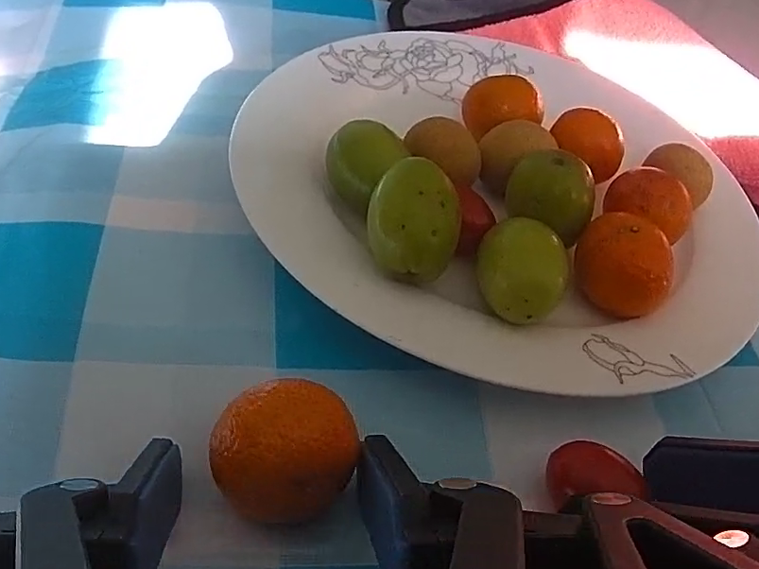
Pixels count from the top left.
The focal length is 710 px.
For my depth test, please say which of the tomato and the blue-and-white checked cloth is the farther object. Tell me briefly. Answer: The blue-and-white checked cloth.
2.4 inches wide hole, the loose orange pass or not Answer: yes
